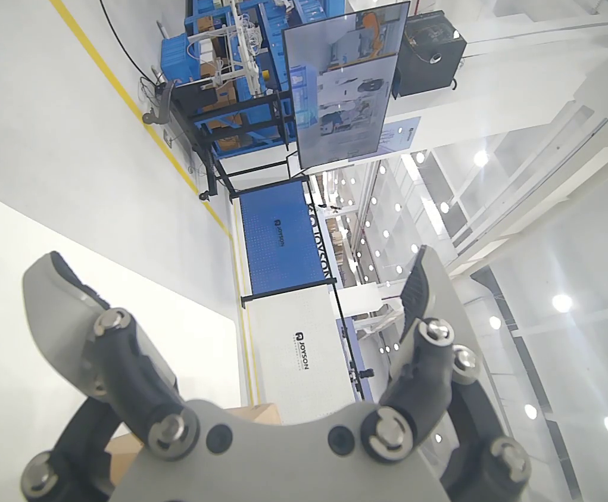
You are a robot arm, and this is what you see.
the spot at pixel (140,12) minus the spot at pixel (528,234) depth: -279 cm
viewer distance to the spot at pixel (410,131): 338 cm
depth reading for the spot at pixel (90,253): 33 cm
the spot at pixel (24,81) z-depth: 91 cm
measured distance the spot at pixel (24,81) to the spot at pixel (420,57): 318 cm
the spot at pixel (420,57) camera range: 278 cm
